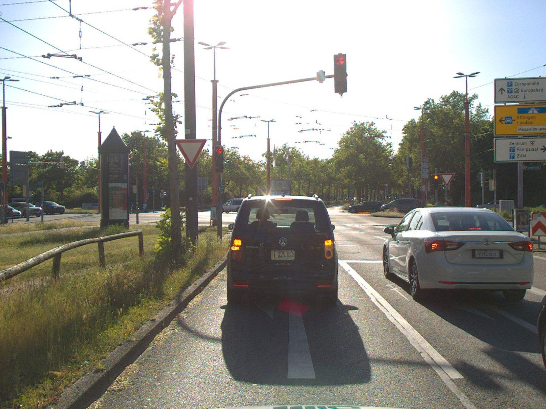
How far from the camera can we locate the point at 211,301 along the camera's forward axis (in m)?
8.74

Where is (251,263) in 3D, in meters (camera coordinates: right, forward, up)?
(-0.31, 8.04, -0.83)

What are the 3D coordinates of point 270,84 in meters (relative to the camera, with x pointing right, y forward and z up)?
(-0.09, 17.68, 3.69)

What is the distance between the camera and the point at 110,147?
29.8 m

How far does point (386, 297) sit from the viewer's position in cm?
900

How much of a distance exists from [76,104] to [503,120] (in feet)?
56.0

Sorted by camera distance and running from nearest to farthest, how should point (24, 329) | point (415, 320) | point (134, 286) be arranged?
point (24, 329) → point (415, 320) → point (134, 286)

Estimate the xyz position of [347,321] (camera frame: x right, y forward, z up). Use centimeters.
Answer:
(100, 738, -150)

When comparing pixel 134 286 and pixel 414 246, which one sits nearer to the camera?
pixel 134 286

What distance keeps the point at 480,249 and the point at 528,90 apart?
53.9ft

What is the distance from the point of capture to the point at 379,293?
9.33m

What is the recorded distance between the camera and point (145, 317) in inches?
259

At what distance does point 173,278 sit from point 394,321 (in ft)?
13.4

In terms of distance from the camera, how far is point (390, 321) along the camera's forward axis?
730cm

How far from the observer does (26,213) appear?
63.9m

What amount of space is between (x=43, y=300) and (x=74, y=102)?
17.4m

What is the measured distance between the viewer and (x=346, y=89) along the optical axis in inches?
662

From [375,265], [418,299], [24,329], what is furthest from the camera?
[375,265]

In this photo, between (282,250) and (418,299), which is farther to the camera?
(418,299)

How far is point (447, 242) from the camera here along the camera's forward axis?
8173 mm

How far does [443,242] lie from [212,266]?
5243 mm

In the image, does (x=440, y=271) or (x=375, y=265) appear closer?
(x=440, y=271)

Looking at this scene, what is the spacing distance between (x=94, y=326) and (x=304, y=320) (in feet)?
8.94
